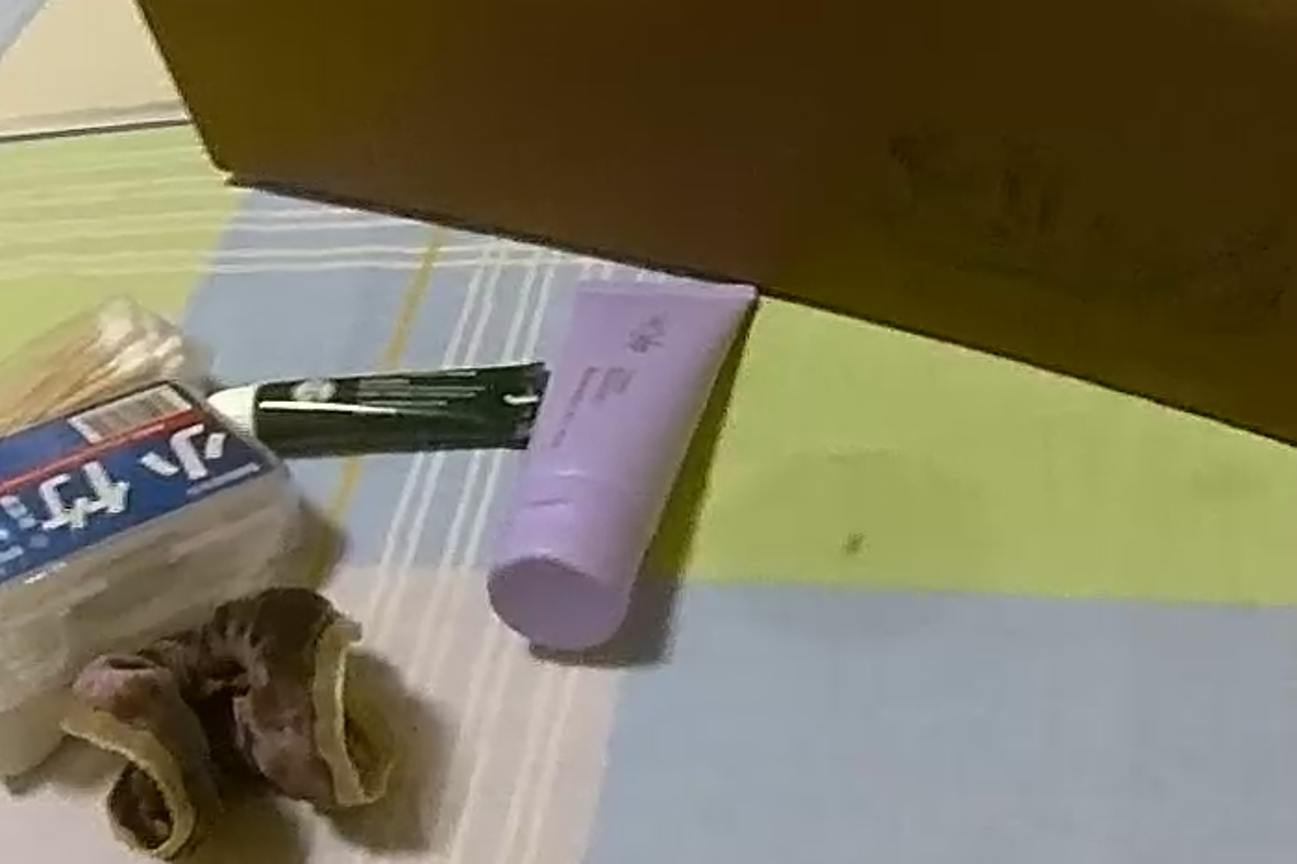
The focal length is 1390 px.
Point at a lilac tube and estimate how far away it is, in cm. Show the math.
Position in the image: (618, 456)
Edges: (535, 427), (676, 484)
Apparent size = sqrt((676 - 535)**2 + (484 - 427)**2) = 152 px
Actual size ~ 3.2 cm
Distance = focal length * actual size / apparent size = 1390 * 3.2 / 152 = 29.3 cm
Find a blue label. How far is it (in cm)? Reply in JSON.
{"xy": [91, 531], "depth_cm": 26.6}
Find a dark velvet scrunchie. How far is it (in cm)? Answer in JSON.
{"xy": [237, 722], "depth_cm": 26.1}
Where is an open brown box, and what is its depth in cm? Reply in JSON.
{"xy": [842, 106], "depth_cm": 27.1}
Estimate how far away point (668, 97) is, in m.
0.291
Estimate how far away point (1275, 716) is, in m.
0.253
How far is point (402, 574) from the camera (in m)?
0.306
